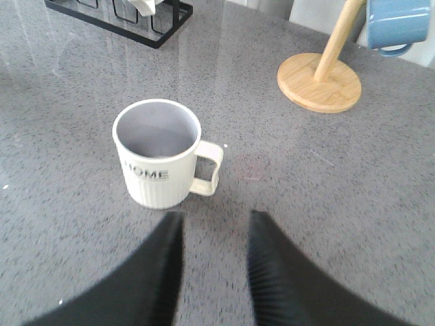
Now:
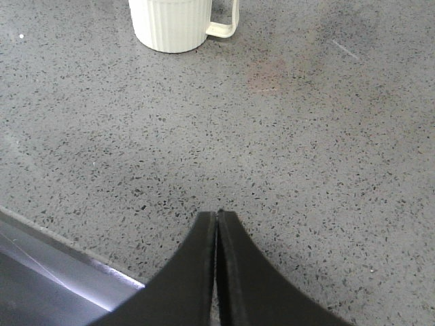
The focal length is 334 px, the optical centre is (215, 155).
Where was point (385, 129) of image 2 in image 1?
hidden
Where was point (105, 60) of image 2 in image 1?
[99, 217]
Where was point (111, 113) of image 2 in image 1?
hidden
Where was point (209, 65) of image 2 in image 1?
[190, 220]
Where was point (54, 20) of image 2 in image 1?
[56, 171]
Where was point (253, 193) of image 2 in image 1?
out of view
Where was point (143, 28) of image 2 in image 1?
[135, 192]
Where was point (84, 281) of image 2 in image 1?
out of view
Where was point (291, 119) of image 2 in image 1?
hidden
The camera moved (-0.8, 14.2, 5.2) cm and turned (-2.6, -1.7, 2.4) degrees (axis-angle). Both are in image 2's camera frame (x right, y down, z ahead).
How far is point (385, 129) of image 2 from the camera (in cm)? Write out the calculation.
Same point in image 1: hidden, so can't triangulate
Estimated depth ≈ 29.1 cm
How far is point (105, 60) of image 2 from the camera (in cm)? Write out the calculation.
Same point in image 1: (99, 217)
Lens distortion: small
Without the rotation = (99, 217) rotated by (2.6, 1.7, -2.4) degrees = (113, 205)
Parallax in y = 205 - 60 = 145 px
Pixels from centre = 205 - 155 = 50 px
Depth = (focal length * move down - pixels from centre * move ahead) / parallax = (334 * 14.2 - 50 * 5.2) / 145 = (4742.8 - 260) / 145 = 4482.8 / 145 = 30.9 cm
